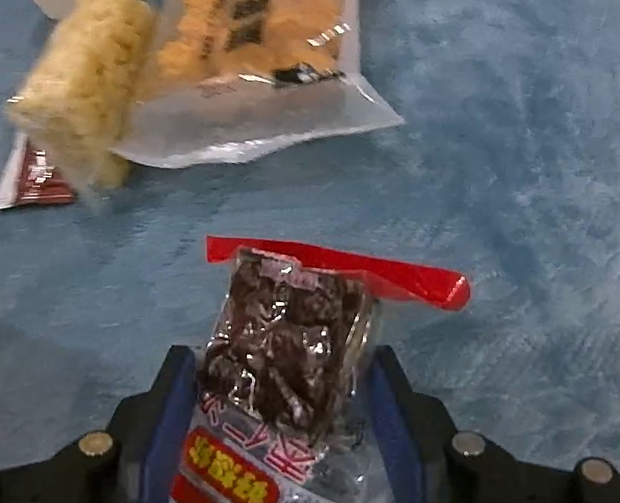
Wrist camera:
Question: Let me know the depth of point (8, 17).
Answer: I'd say 10.9in.

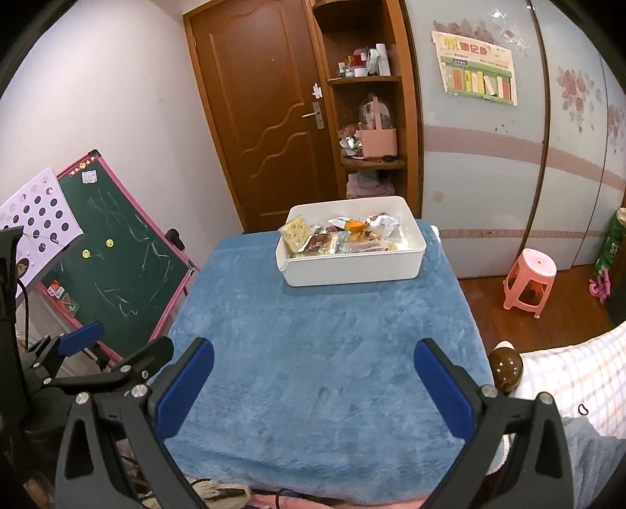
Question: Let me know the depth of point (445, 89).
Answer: I'd say 25.7in.

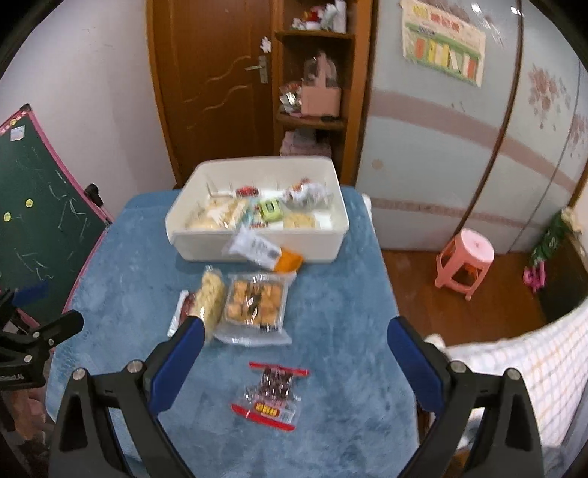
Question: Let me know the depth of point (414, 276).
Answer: I'd say 47.6in.

